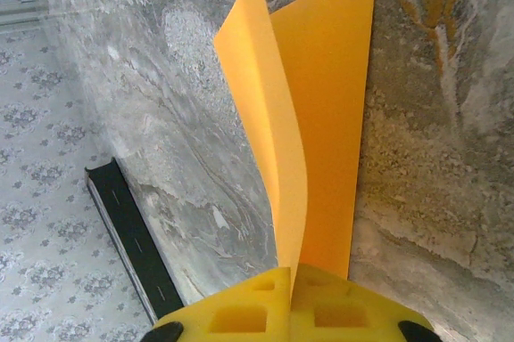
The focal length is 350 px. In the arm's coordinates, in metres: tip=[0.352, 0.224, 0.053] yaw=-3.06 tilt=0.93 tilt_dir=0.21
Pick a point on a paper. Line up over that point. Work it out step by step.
Paper: at (294, 61)
Spot straight below the gripper: (379, 225)
Offset right in the picture ≈ -0.028 m
Offset up in the picture ≈ 0.048 m
Picture right, in the arm's axes = (cos(yaw), sin(yaw)) = (cos(-3.06), sin(-3.06)) = (-0.997, -0.082)
Picture up, in the arm's axes = (-sin(yaw), cos(yaw)) = (0.082, -0.997)
Move = offset right × picture right + offset up × picture up = -0.028 × (-0.997, -0.082) + 0.048 × (0.082, -0.997) = (0.032, -0.046) m
New position = tip + move = (0.352, 0.224) + (0.032, -0.046) = (0.384, 0.178) m
Distance to move = √(0.032² + (-0.046)²) = 0.056 m
Lined up to begin with (within 0.02 m)? 0.056 ≥ 0.02, so no
